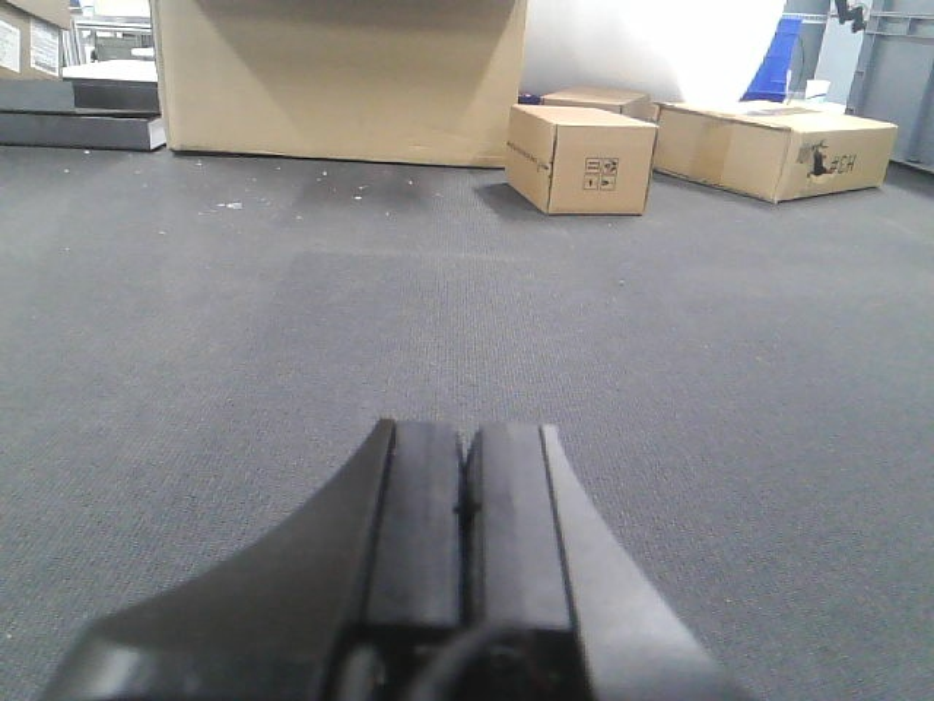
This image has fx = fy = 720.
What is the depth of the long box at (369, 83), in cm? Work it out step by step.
Physical span ≈ 44.6 cm
Opposite edges: (161, 83), (518, 83)
Apparent span = 518 - 161 = 357 px
Distance from the camera = focal length * physical span / apparent span = 720 * 44.6 / 357 = 89.9 cm
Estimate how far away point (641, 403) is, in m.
0.413
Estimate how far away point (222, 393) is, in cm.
39.7
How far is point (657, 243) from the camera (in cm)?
69.9
